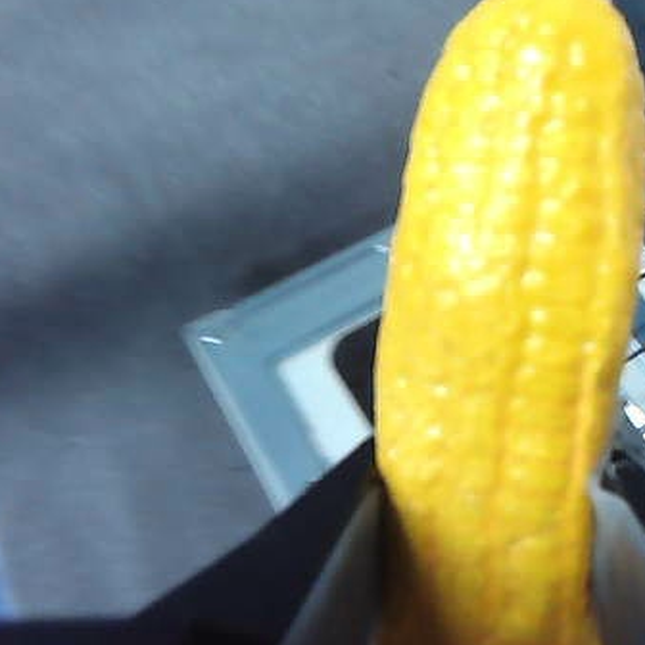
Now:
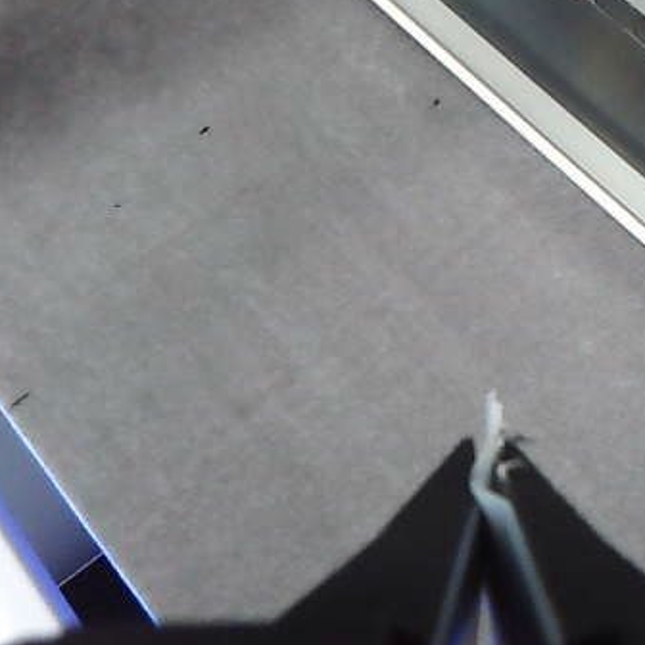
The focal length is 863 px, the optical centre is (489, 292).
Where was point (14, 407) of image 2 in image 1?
out of view
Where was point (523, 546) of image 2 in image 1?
on the gripper
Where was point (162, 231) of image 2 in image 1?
hidden
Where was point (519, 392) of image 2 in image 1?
out of view
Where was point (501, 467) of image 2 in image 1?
on the gripper
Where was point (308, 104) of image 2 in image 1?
hidden
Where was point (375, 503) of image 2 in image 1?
out of view
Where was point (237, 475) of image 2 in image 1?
out of view
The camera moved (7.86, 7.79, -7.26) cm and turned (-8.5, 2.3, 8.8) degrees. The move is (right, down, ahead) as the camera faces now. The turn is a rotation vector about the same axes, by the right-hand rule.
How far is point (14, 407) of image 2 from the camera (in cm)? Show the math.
Same point in image 1: out of view, so can't triangulate
Estimated depth ≈ 39.4 cm
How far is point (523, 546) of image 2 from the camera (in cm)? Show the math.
Same point in image 1: it moves with the camera, so can't triangulate
Estimated depth ≈ 9.5 cm
